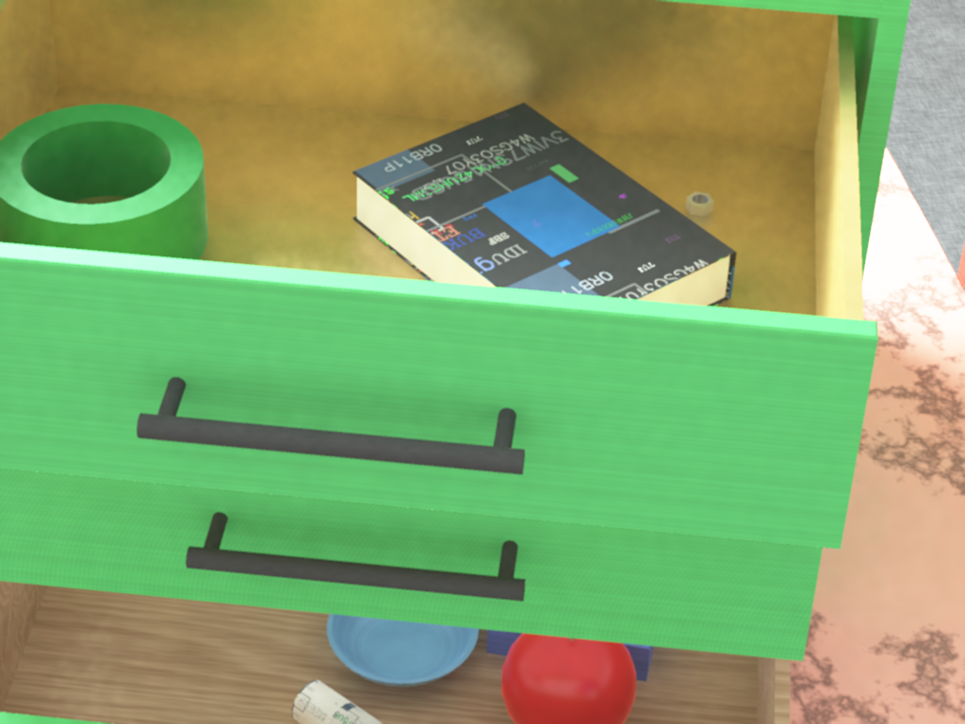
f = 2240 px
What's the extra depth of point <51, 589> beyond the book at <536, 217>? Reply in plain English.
That's about 22 centimeters.
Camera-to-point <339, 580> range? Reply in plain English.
About 110 centimeters.
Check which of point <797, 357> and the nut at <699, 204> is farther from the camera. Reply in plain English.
The nut at <699, 204> is more distant.
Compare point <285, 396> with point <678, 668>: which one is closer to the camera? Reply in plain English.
It's point <285, 396>.
